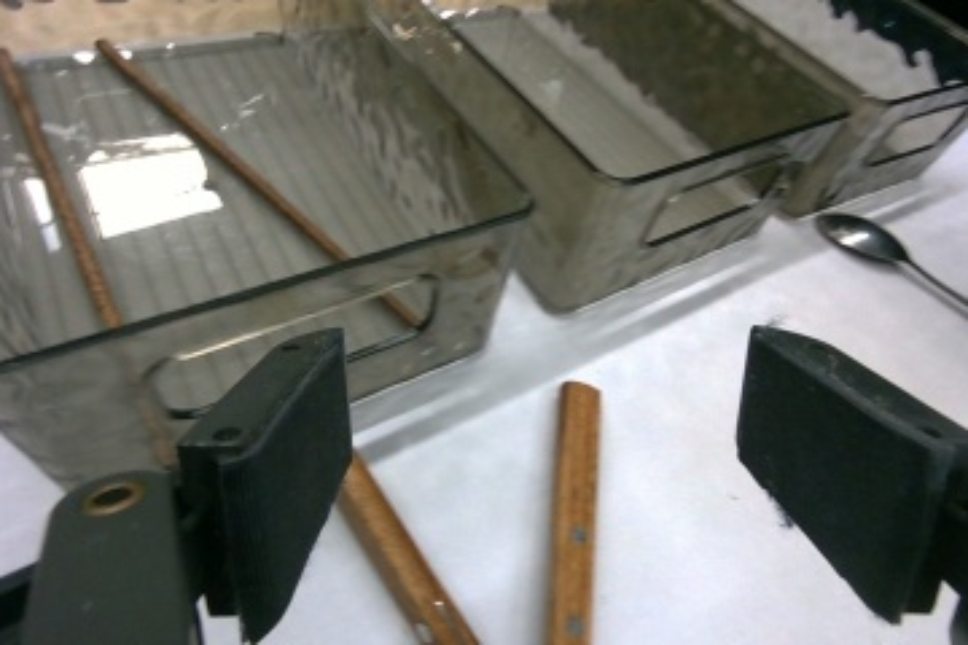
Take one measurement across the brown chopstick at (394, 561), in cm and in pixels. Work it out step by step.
Real size ≈ 1.2 cm
Endpoints: (379, 571), (415, 548)
Size in pixels = √((415 - 379)² + (571 - 548)²) = 43 px
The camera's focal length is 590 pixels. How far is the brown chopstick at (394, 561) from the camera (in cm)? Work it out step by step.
Depth = focal length × real size / size in pixels = 590 × 1.2 / 43 = 16.5 cm
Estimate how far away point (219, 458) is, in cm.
6.4
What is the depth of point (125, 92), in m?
0.29
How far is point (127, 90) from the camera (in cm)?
29.6
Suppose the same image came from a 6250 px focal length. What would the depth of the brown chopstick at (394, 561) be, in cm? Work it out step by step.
Depth = focal length × real size / size in pixels = 6250 × 1.2 / 43 = 174.4 cm
